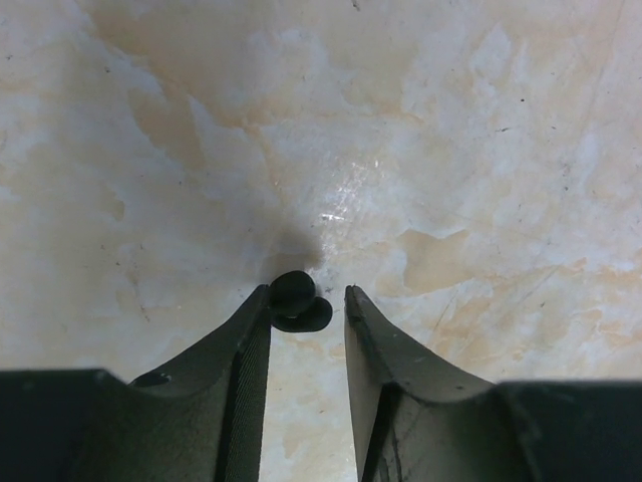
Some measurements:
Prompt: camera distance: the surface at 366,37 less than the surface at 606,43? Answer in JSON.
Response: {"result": true}

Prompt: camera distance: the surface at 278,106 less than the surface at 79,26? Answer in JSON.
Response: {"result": false}

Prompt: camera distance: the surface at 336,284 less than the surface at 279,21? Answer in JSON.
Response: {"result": false}

